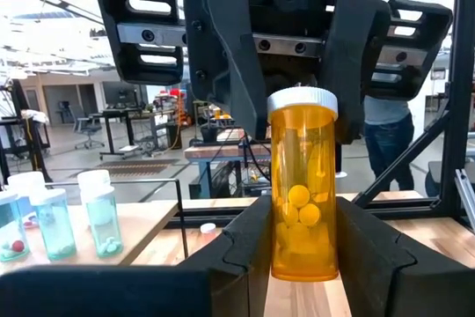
Prompt: In 'the medicine bottle at [11, 238] is ___ the camera than the white cap at [309, 96]', which phrase, closer to or farther from, would make the sentence wrong?
Response: Closer to

Prompt: To separate the medicine bottle at [11, 238] from the gripper, is it good advice to move the medicine bottle at [11, 238] toward the camera image's right?
Response: No

Prompt: If a grayscale depth render shows close things white and distant things black, which would be blacker, the medicine bottle at [11, 238] or the white cap at [309, 96]?
Response: The medicine bottle

Prompt: Reading the photo row by row from the bottom, which of the white cap at [309, 96] or the medicine bottle at [11, 238] would you reach first?
Response: The medicine bottle

